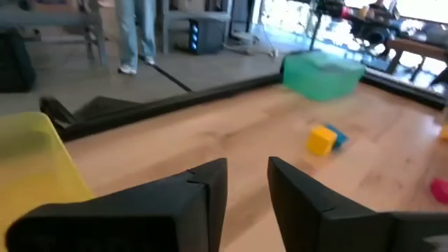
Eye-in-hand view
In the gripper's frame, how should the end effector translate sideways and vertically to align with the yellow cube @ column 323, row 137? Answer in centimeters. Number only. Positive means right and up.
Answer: [12.7, -6.6]
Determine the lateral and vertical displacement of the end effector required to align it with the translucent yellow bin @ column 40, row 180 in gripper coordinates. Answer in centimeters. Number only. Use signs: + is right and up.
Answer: [-20.3, -7.5]
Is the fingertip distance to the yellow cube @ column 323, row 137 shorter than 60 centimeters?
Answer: yes
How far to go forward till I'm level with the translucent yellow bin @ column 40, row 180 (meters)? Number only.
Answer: 0.103
